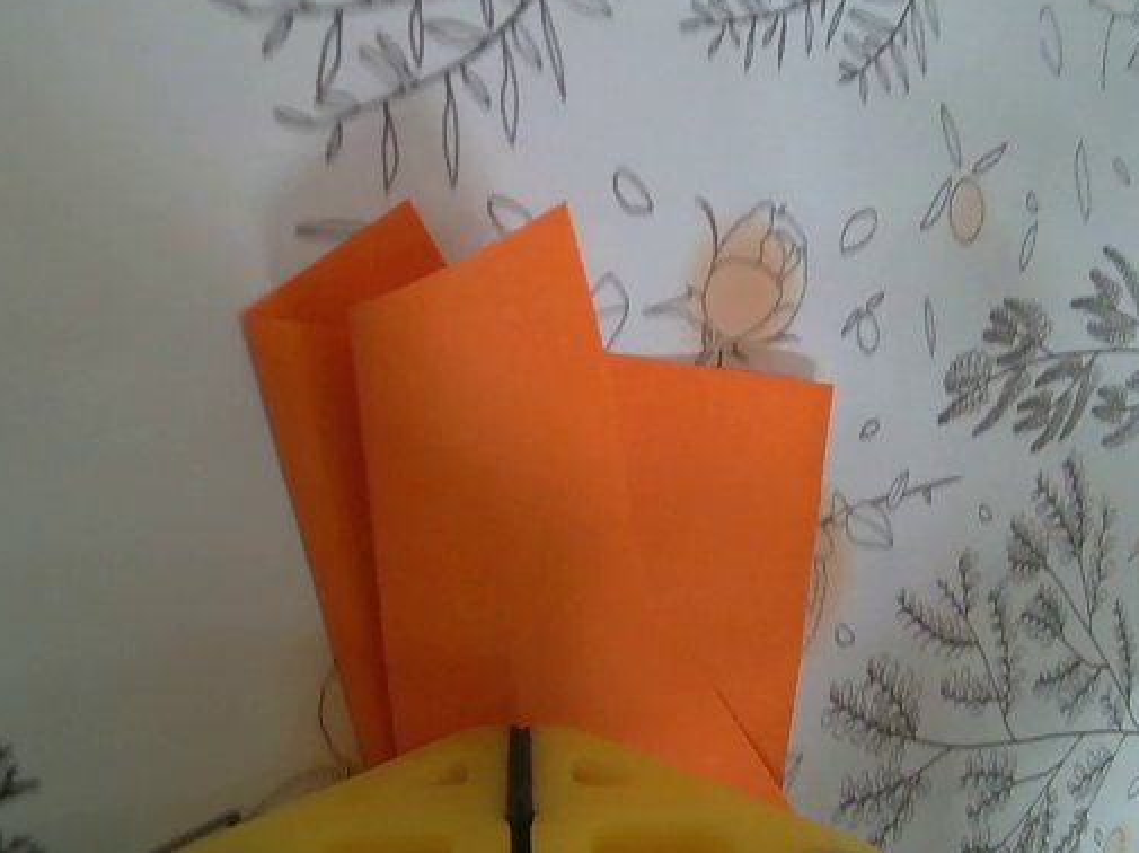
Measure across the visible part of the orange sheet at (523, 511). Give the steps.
Actual span ≈ 5.1 cm
Edge pixels: (504, 721), (550, 216)
Apparent span = √((550 - 504)² + (721 - 216)²) = 507 px
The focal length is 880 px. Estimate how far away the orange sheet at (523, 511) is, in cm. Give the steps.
Depth = focal length · actual span / apparent span = 880 · 5.1 / 507 = 8.9 cm
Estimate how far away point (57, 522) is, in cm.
6.9
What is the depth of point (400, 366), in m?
0.079
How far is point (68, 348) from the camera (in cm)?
6.8
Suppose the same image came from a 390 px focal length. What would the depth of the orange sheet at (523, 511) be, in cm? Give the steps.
Depth = focal length · actual span / apparent span = 390 · 5.1 / 507 = 3.9 cm
